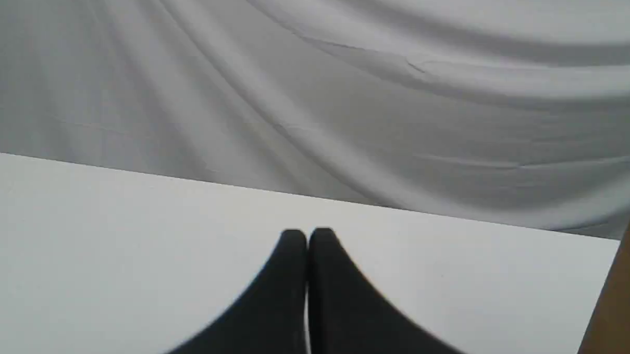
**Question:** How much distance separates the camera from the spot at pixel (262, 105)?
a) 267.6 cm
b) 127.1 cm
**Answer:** b) 127.1 cm

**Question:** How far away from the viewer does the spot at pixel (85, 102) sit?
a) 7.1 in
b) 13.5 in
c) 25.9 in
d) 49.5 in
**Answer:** d) 49.5 in

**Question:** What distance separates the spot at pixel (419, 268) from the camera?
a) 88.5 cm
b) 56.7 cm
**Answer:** b) 56.7 cm

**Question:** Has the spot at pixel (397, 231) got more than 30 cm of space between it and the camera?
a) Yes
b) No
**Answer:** a) Yes

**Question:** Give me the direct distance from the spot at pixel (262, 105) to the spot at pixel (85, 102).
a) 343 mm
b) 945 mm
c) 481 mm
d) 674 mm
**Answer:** c) 481 mm

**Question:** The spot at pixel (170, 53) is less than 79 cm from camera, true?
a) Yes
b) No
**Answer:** b) No

